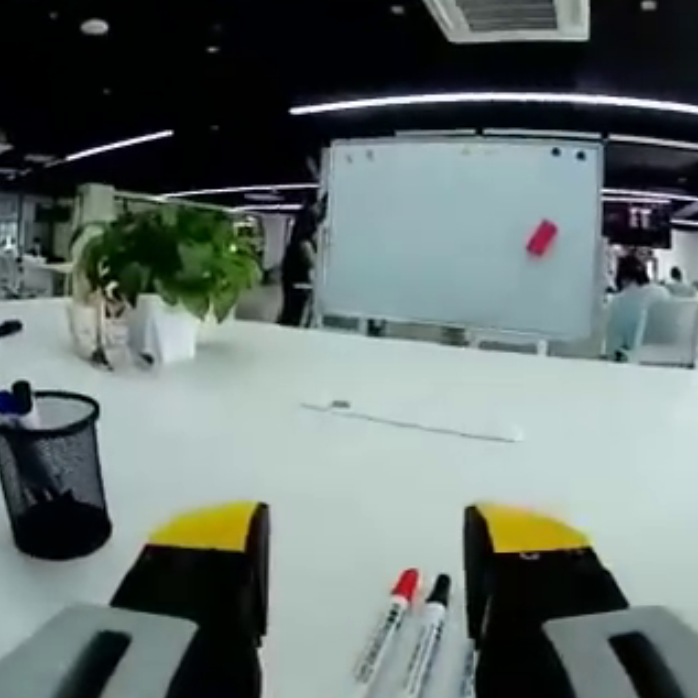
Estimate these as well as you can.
Q1. If a lid made to fit the plant were put over the whiteboard at (x=434, y=216), would it be too small?
A1. Yes.

Q2. When grasped by the same hand, would the whiteboard at (x=434, y=216) stick out further from the fingers than the plant?
A2. Yes.

Q3. Which side of the image, left or right, is nearer to the pen holder at (x=47, y=463)?
A3. Left.

